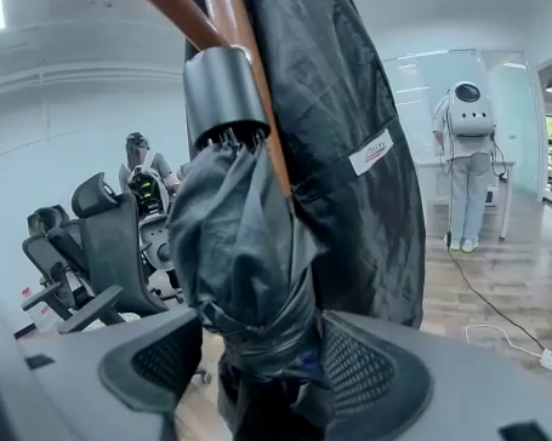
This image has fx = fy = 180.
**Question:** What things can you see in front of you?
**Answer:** A folded umbrella, a dark garment or cover, office chairs, people, cables

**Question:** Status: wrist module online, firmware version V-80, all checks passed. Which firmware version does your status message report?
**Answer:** The status message reports firmware version V-80.

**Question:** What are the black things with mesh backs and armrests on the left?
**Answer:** Office chairs

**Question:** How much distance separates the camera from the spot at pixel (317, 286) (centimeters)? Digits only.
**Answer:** 16.2

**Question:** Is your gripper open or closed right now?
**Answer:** My gripper's jaws are apart, with dark folded fabric between them.

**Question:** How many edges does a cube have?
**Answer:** Twelve edges

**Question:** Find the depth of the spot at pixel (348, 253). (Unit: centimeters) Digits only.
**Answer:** 14.0

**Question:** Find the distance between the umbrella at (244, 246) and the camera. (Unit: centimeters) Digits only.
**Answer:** 6.1

